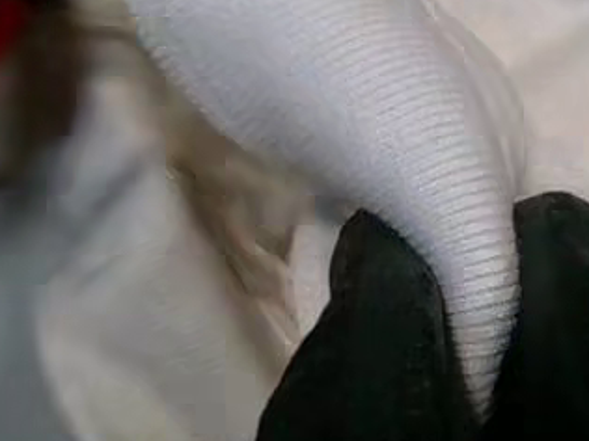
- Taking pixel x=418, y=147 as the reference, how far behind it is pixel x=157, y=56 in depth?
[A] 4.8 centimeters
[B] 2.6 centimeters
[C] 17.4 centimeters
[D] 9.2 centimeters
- [B]
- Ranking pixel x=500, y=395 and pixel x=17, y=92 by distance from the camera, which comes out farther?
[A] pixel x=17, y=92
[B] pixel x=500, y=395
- [A]
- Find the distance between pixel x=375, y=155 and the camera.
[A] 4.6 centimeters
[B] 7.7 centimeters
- [B]
